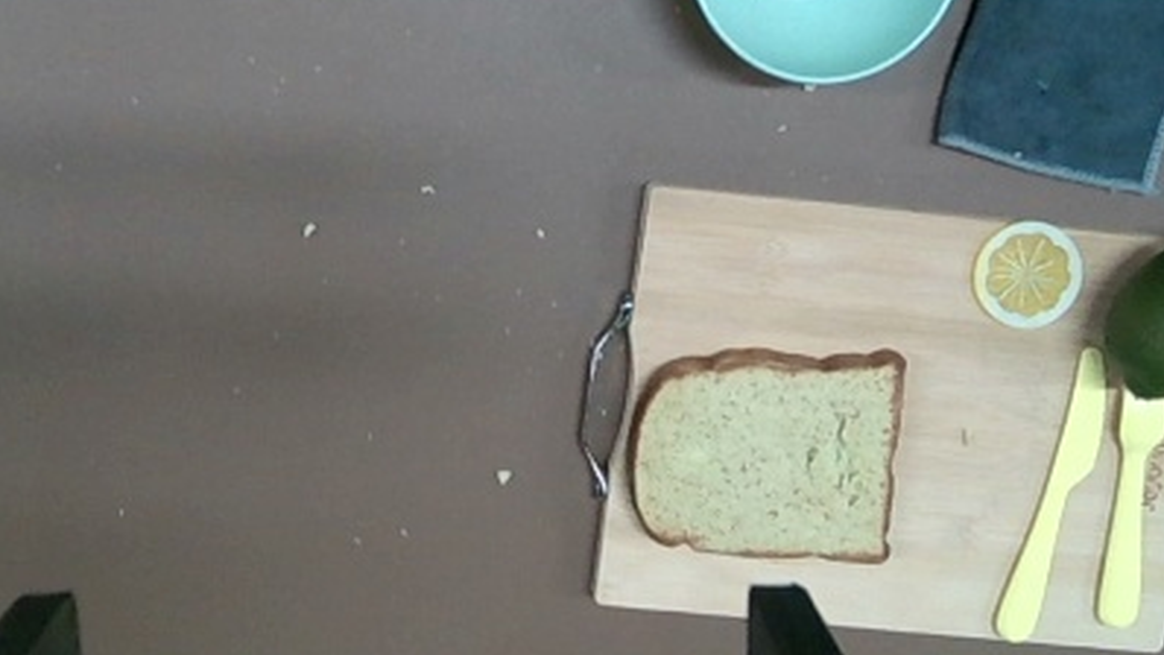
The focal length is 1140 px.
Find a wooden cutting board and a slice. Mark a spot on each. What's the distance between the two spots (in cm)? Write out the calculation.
Wooden cutting board: at (735, 270), depth ~ 59.2 cm
Slice: at (761, 451), depth ~ 58.8 cm
Gap across the image ~ 9.5 cm
Depth gap = 59.2 - 58.8 = 0.4 cm
Straight-line distance = sqrt(gap across the image**2 + depth gap**2) = sqrt(9.5**2 + 0.4**2) = 9.5 cm
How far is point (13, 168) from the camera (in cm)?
58.8
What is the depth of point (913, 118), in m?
0.595
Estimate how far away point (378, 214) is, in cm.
59.6
